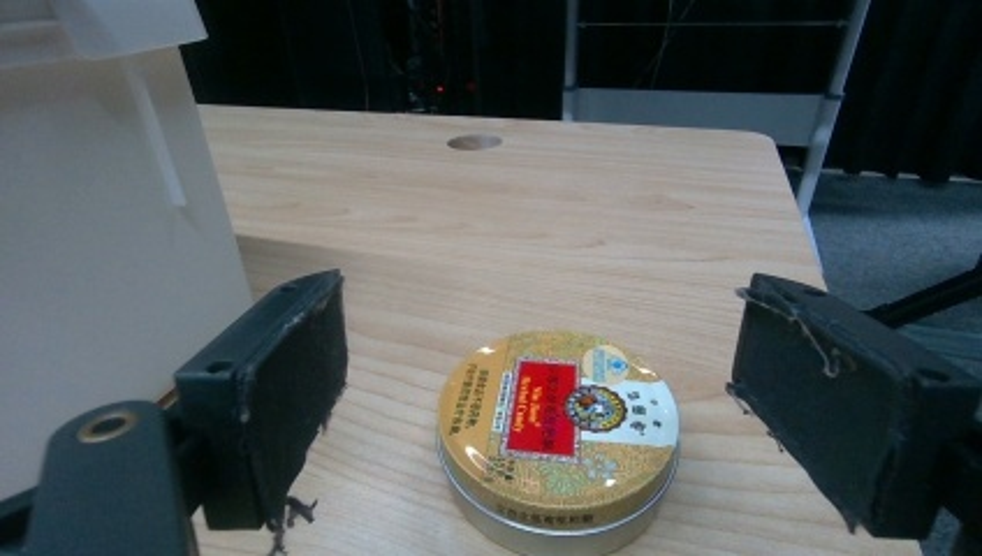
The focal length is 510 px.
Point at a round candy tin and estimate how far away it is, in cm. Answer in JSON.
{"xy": [557, 439], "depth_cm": 13.9}
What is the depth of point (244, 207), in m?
0.351
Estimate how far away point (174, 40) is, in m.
0.162
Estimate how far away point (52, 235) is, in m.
0.146
